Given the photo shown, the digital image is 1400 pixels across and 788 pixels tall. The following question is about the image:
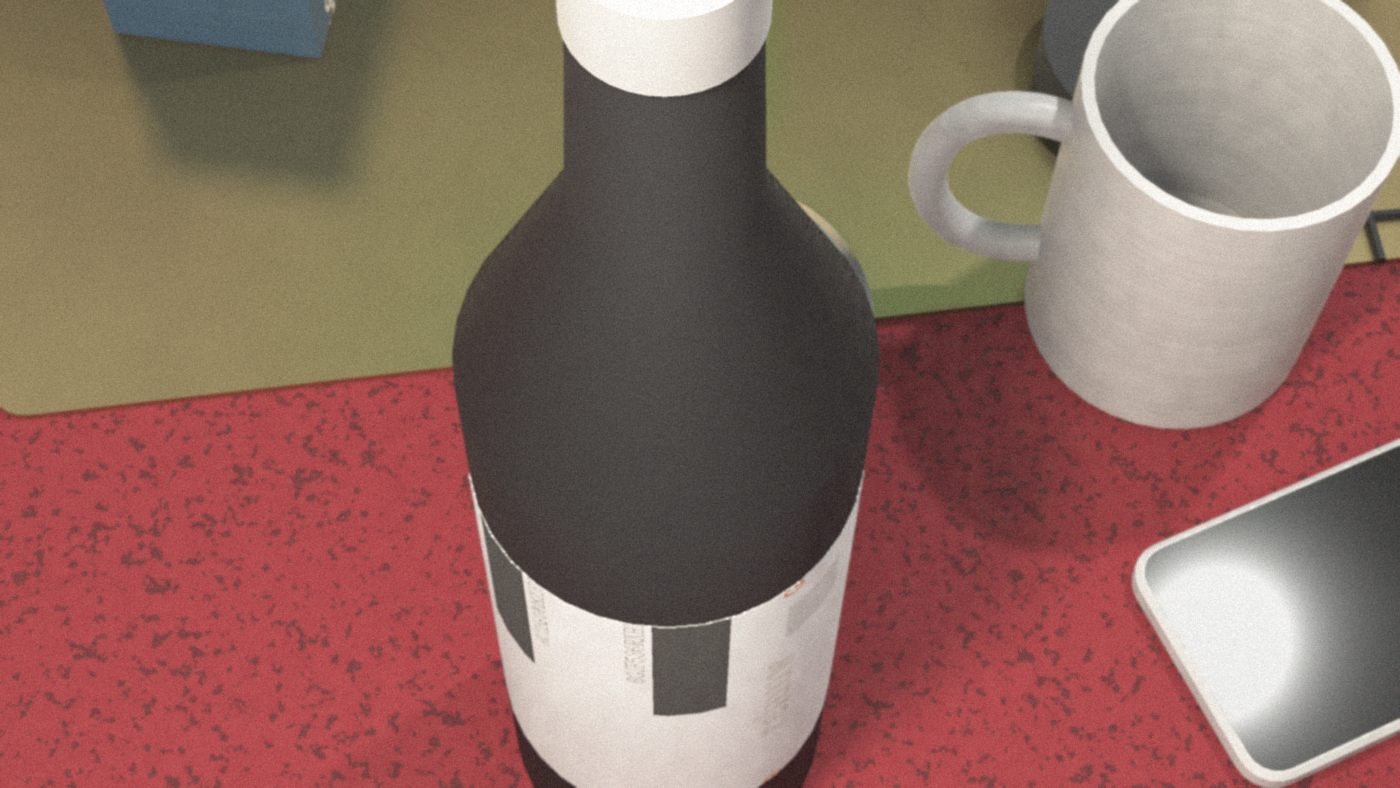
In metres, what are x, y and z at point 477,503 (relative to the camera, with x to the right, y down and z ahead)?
(-0.042, 0.021, 0.428)

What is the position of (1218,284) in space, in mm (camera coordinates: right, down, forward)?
(123, -26, 539)

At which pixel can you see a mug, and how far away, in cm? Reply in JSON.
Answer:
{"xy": [1213, 141], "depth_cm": 61.2}

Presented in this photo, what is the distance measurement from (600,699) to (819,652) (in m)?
0.049

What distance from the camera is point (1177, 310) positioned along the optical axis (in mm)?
553

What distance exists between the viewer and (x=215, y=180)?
2.093 feet

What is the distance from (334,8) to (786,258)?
13.29 inches

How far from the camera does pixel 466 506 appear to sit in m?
0.594

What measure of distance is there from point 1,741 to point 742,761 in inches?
7.65

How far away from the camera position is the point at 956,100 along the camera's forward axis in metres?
0.654

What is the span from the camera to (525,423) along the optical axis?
1.250ft

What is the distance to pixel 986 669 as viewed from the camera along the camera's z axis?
0.574m

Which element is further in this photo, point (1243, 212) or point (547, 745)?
point (1243, 212)

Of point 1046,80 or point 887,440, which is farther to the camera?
point 1046,80

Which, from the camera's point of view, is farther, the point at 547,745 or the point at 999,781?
the point at 999,781

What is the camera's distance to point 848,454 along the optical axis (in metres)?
0.394

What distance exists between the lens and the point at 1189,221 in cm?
52.1

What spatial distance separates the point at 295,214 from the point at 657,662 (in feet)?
0.811
